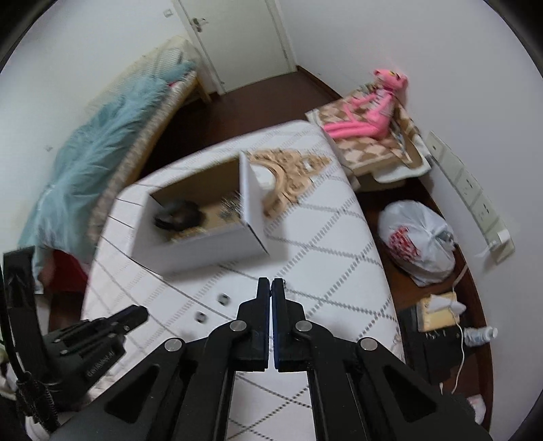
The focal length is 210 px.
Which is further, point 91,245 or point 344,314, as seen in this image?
point 91,245

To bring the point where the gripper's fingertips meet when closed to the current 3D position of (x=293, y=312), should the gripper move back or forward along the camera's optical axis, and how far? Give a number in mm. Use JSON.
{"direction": "back", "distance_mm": 36}

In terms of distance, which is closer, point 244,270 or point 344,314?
point 344,314

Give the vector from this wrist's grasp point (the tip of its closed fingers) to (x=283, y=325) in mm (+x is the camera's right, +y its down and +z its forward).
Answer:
(5, 4, -46)

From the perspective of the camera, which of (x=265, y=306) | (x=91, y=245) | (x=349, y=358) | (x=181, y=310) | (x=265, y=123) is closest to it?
(x=349, y=358)

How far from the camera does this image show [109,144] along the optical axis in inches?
23.42

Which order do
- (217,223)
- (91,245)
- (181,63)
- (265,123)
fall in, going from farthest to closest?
(181,63), (265,123), (91,245), (217,223)

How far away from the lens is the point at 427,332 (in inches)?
16.66

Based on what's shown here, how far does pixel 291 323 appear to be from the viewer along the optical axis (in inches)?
3.32

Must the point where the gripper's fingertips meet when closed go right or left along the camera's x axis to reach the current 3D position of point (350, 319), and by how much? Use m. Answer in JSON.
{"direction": "right", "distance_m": 0.082}

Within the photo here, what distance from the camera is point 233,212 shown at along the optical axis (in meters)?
0.31

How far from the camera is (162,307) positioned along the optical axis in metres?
0.26

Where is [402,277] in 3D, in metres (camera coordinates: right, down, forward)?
(0.428, 0.150, 0.567)

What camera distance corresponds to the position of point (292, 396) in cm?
16.3

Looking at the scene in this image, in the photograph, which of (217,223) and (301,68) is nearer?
(217,223)

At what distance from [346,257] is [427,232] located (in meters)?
0.41

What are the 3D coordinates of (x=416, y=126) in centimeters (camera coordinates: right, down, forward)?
(51.1, -36.7, 53.0)

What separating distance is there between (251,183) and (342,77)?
1210 millimetres

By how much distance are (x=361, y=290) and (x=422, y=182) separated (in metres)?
0.69

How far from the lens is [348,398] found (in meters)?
0.04

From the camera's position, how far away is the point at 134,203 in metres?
0.44

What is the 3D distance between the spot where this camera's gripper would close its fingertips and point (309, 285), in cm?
10.7

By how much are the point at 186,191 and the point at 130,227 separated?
0.20 m

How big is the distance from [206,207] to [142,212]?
0.11m

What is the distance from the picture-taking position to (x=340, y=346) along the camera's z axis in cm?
6.9

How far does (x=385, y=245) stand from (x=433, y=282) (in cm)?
22.1

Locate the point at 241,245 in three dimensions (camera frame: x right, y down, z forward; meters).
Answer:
(-0.033, 0.017, 0.236)
